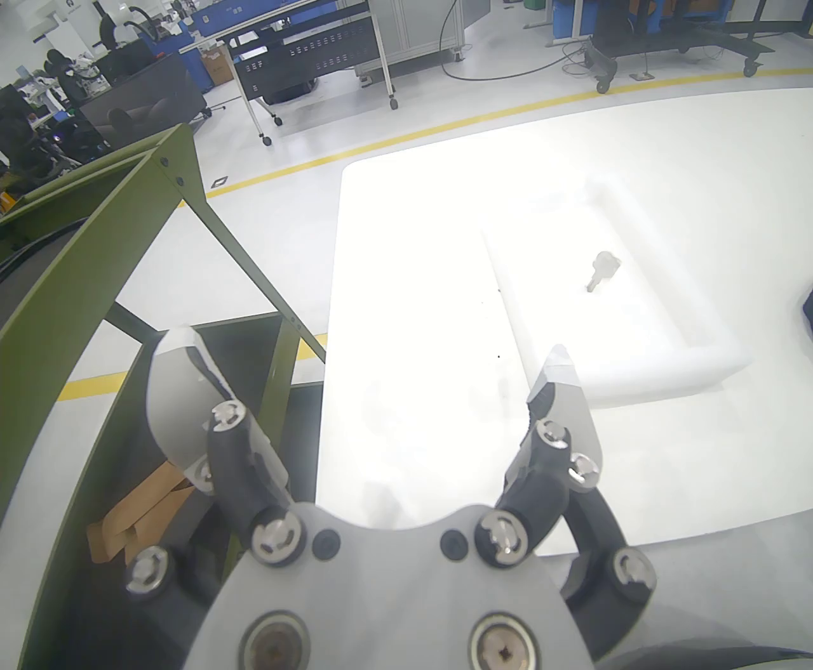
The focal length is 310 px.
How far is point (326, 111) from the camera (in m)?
2.694
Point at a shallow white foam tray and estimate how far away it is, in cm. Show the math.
Pixel: (648, 335)
Edges: (511, 324), (686, 271)
Apparent size = √((686 - 511)² + (324 - 271)²) = 183 px
Real size ≈ 17.2 cm
Depth = focal length · real size / apparent size = 310 · 17.2 / 183 = 29.1 cm
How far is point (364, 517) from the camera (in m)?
0.254
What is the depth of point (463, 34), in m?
2.582
